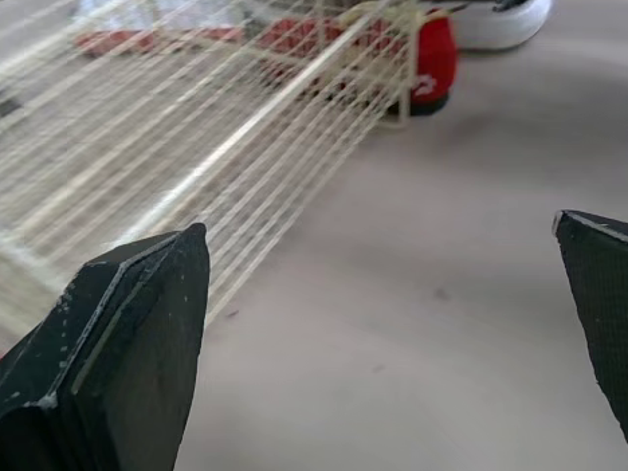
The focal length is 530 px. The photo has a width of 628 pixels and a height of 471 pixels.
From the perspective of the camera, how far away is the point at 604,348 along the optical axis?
86mm

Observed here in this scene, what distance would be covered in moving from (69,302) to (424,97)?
1.050 feet

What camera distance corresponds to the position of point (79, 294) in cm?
6.8

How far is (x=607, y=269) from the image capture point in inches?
3.24

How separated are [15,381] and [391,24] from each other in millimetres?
306

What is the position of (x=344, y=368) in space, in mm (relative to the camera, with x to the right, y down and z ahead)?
(14, 59, 239)

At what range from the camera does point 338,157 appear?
33.1cm

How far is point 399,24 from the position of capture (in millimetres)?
317

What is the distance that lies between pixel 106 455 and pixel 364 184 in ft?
0.884

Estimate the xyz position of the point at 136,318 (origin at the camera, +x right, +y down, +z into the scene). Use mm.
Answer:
(-22, 10, 66)

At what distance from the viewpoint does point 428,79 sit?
0.342 metres

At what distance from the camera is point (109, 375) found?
0.196 ft

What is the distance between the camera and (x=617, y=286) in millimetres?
79

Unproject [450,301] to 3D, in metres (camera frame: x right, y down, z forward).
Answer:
(0.066, 0.031, 0.254)

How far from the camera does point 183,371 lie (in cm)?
8.3
